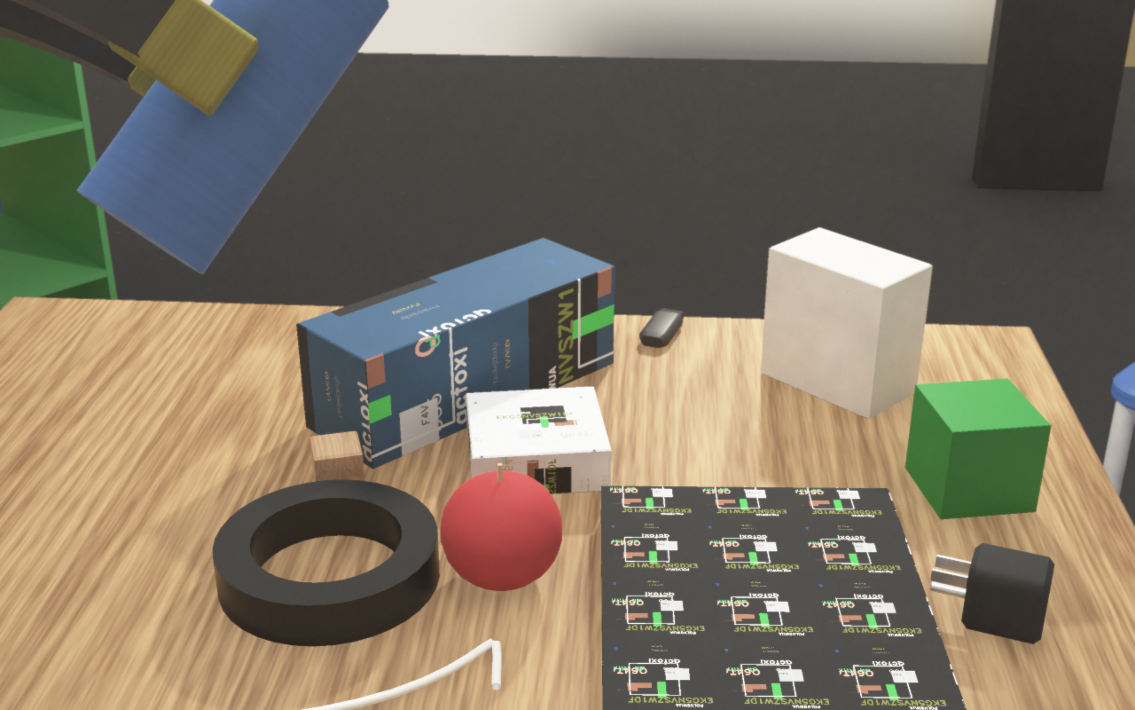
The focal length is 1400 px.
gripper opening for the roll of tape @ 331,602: 10.8 centimetres.
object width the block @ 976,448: 7.9 centimetres.
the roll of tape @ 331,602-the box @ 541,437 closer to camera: The roll of tape.
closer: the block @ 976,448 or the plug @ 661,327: The block.
